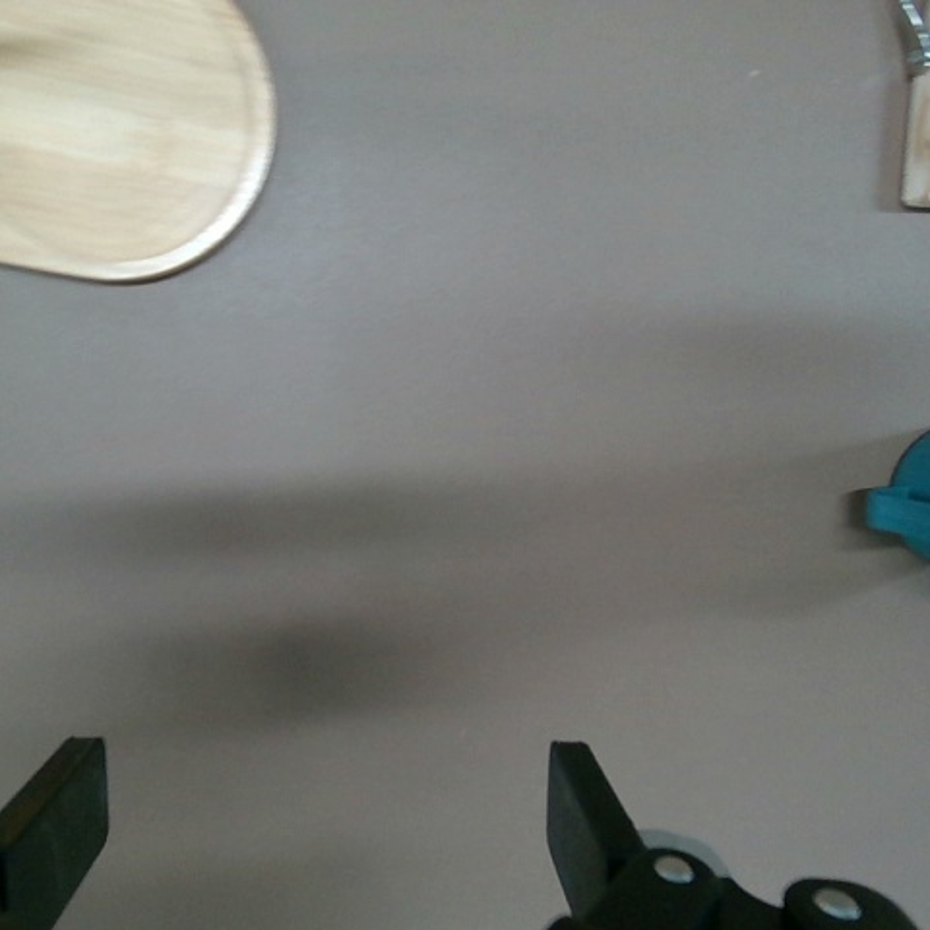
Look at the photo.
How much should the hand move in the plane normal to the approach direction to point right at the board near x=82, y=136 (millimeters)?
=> You'd move 111 millimeters left and 187 millimeters up.
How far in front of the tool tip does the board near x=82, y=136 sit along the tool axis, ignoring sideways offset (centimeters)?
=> Looks like 15.8 centimeters.
